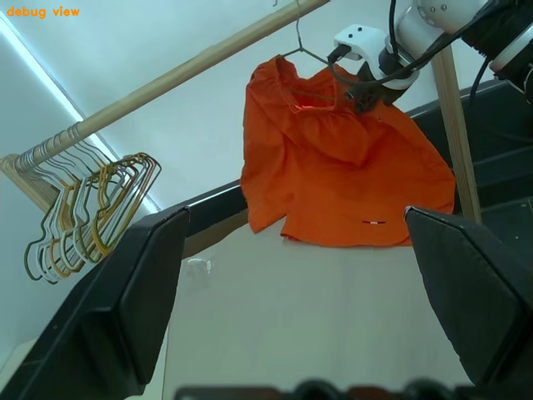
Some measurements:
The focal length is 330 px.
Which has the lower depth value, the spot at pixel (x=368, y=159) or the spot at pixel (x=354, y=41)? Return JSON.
{"estimate": "spot at pixel (x=354, y=41)"}

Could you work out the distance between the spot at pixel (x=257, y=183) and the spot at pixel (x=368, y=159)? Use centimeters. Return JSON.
{"estimate_cm": 22.0}

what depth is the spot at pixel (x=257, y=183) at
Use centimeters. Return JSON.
{"estimate_cm": 65.9}

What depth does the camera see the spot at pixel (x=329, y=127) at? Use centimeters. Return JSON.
{"estimate_cm": 56.8}

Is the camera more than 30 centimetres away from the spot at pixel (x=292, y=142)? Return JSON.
{"estimate": true}

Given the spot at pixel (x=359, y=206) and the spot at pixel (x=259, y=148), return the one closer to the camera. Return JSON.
{"estimate": "spot at pixel (x=359, y=206)"}

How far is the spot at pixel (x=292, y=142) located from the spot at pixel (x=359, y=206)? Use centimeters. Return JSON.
{"estimate_cm": 17.5}

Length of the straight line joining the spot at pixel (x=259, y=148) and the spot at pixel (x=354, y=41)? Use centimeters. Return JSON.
{"estimate_cm": 26.3}

